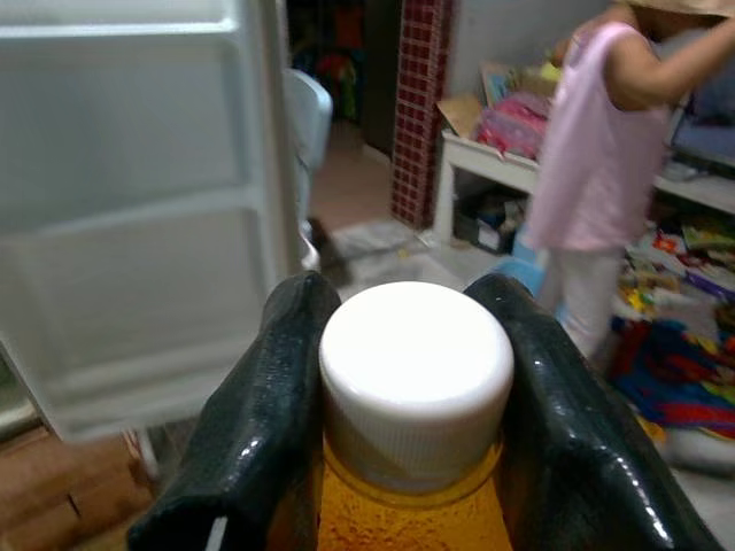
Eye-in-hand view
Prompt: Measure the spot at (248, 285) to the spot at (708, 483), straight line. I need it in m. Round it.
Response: Approximately 1.03 m.

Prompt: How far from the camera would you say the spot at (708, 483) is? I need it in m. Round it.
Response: Approximately 0.97 m.

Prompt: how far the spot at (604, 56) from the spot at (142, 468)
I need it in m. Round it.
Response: Approximately 1.09 m.

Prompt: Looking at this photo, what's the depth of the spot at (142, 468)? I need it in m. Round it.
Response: Approximately 0.87 m.

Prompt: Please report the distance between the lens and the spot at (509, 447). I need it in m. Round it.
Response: Approximately 0.07 m.

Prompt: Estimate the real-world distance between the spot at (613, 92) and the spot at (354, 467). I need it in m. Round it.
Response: Approximately 0.88 m.

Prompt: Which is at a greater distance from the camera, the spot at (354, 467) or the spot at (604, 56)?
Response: The spot at (604, 56).

